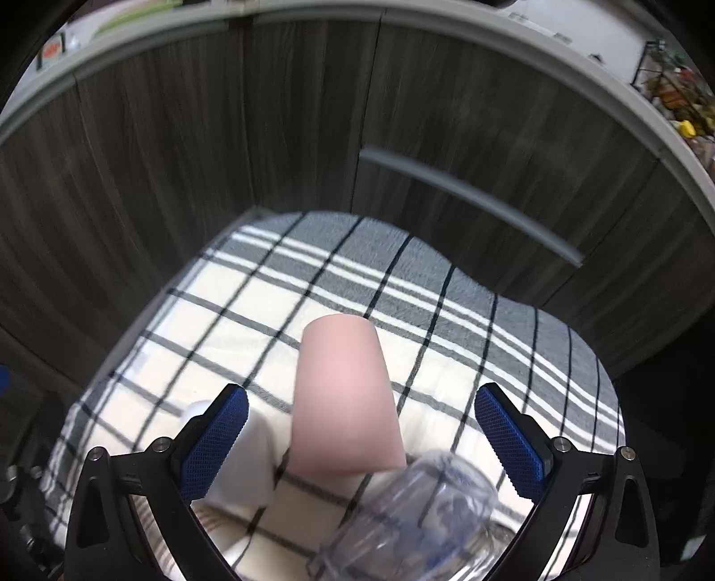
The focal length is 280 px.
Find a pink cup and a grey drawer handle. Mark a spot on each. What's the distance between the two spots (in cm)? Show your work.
Pink cup: at (346, 426), depth ~ 14.2 cm
Grey drawer handle: at (383, 158), depth ~ 56.6 cm
Offset in the image plane ~ 41.2 cm
Depth offset = 56.6 - 14.2 = 42.4 cm
Straight-line distance = sqrt(offset in the image plane**2 + depth offset**2) = sqrt(41.2**2 + 42.4**2) = 59.1 cm
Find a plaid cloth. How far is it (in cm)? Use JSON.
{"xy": [234, 321], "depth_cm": 23.9}
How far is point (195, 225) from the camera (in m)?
0.687
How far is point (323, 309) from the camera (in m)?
0.260
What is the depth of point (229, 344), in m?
0.226
